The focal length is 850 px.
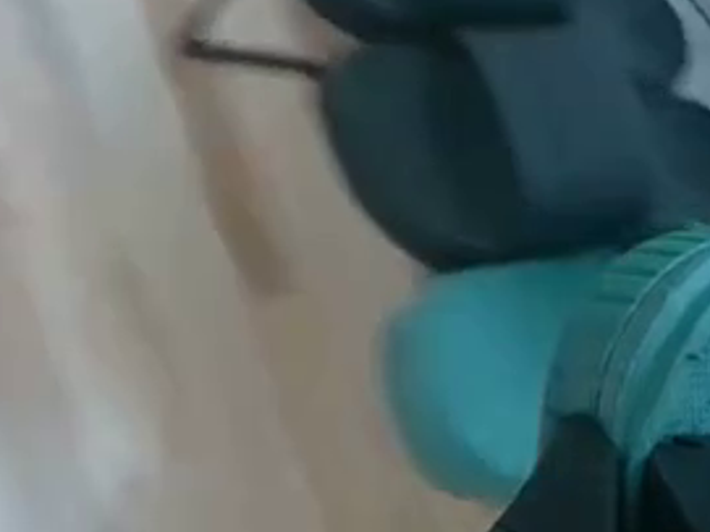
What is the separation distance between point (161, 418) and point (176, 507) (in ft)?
0.136

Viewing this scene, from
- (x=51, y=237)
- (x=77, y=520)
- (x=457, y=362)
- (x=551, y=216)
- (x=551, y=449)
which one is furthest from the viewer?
(x=51, y=237)

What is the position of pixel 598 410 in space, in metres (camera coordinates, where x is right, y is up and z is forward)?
(0.029, -0.017, 0.099)

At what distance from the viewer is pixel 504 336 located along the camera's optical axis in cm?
29.0

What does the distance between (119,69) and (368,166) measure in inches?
8.90

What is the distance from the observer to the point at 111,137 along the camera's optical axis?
0.467 metres

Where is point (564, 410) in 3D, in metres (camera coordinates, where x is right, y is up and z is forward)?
(0.027, -0.018, 0.106)

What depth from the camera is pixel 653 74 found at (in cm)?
43.0

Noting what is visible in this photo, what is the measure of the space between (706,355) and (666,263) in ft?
0.045

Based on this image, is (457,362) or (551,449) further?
(457,362)

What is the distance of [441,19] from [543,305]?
0.123 metres

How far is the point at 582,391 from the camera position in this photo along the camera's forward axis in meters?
0.104

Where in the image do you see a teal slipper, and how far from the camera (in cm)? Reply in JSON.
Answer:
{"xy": [682, 397], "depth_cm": 10.2}

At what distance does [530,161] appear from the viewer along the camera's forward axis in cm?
31.5

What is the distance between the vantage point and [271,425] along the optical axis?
440 millimetres

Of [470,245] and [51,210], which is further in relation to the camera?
[51,210]

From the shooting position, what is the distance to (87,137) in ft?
1.510

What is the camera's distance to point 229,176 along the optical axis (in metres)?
0.492
